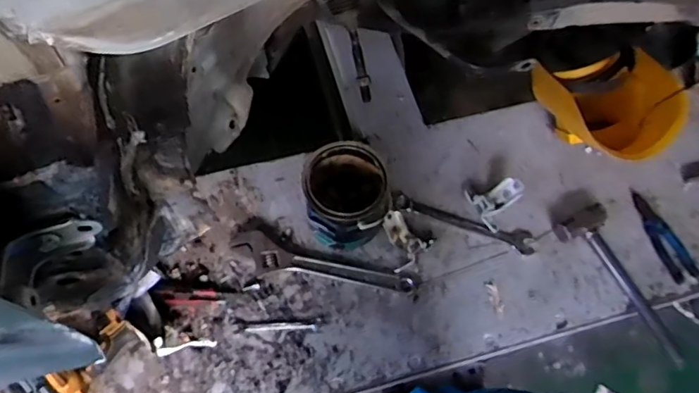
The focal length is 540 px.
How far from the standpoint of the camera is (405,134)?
1.20 meters

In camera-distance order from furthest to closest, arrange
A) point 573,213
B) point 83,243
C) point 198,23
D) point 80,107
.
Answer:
point 573,213 > point 83,243 > point 80,107 > point 198,23

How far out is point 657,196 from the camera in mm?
1146

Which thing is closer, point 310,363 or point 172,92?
point 172,92

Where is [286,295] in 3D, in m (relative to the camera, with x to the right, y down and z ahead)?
(-0.122, 0.191, 1.047)

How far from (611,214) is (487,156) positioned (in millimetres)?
277

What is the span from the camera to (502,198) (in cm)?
112.0

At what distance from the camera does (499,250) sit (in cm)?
108.1

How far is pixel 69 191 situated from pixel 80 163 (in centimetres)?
3.5

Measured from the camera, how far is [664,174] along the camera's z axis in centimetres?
116.7

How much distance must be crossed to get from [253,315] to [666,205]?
87.7 centimetres

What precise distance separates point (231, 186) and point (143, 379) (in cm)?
40.7

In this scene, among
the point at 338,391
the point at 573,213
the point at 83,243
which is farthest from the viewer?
the point at 573,213

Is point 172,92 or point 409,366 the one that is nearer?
point 172,92

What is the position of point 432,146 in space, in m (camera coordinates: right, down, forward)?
(0.183, -0.110, 1.196)

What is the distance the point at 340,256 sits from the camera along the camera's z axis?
3.540 feet

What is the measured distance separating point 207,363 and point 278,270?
0.692 feet

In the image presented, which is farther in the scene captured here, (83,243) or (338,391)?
(338,391)

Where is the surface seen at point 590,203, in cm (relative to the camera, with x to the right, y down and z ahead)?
(50.4, 1.4, 113.8)

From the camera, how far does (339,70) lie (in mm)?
1306

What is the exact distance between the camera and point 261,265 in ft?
3.47

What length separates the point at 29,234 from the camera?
0.42 m

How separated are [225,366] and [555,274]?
0.67 metres
